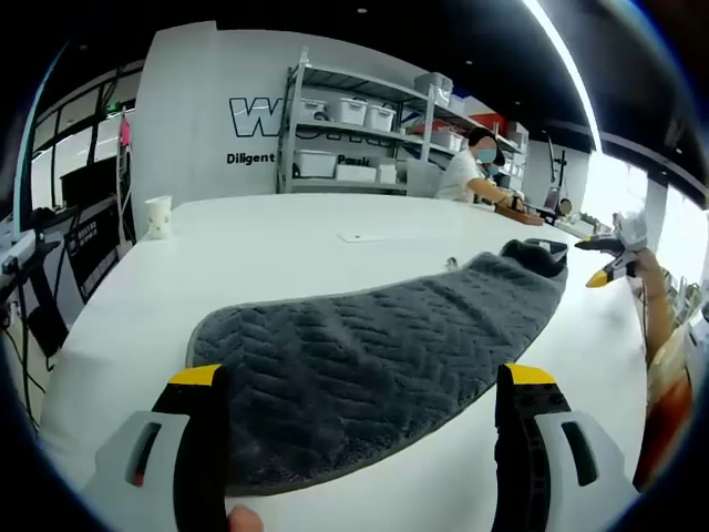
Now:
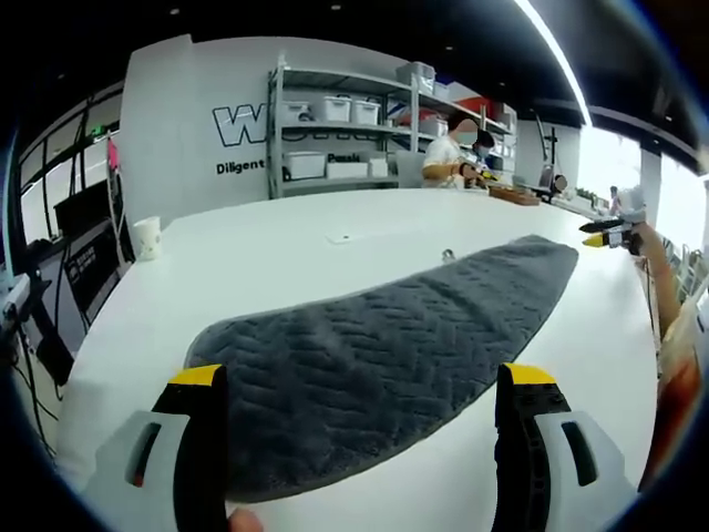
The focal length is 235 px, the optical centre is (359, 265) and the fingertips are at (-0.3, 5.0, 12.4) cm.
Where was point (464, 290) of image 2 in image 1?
[467, 296]
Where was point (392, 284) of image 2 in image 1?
[399, 285]
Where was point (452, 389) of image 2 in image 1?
[459, 386]
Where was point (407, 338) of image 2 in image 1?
[415, 337]
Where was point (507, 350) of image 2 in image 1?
[508, 354]
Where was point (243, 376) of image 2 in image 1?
[251, 364]
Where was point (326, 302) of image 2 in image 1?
[334, 296]
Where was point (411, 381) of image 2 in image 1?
[420, 377]
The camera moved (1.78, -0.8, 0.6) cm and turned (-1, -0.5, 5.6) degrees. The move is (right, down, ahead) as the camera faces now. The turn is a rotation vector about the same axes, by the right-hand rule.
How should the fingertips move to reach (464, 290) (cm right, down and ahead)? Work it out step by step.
Same point in image 1: (467, 296)
Lens distortion: too large to triangulate
Depth by eye ≈ 26.9 cm
Right of the camera ≈ 13.0 cm
Down from the camera ≈ 3.1 cm
Offset = (right, down, depth) − fingertips = (13.0, 3.1, 26.9) − (-0.3, 5.0, 12.4) = (13.3, -1.9, 14.5) cm
Between the fingers? no
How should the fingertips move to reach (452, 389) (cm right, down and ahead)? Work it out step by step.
Same point in image 1: (459, 386)
Lens distortion: too large to triangulate
Depth by eye ≈ 14.8 cm
Right of the camera ≈ 6.9 cm
Down from the camera ≈ 9.2 cm
Offset = (right, down, depth) − fingertips = (6.9, 9.2, 14.8) − (-0.3, 5.0, 12.4) = (7.2, 4.2, 2.4) cm
Between the fingers? no
